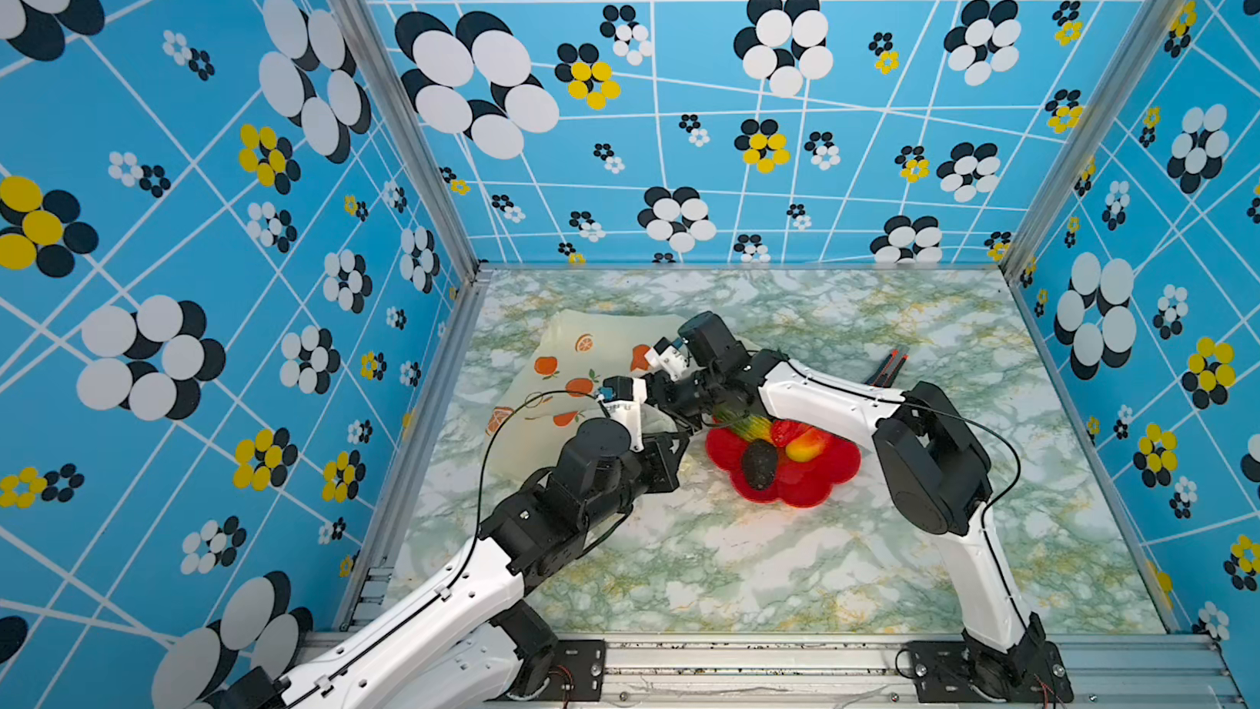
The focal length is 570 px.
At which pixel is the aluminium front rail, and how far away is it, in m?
(608, 681), 0.757 m
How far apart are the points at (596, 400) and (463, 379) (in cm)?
50.3
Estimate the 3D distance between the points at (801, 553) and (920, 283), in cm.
63.1
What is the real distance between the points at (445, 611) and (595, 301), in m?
0.745
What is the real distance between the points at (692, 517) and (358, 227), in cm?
69.8
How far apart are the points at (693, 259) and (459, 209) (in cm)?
49.6
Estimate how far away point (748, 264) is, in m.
1.277
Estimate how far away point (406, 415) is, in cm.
104.4
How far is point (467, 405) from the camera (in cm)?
101.8
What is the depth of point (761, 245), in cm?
123.2
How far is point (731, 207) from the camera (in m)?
1.166
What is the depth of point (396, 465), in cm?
99.9
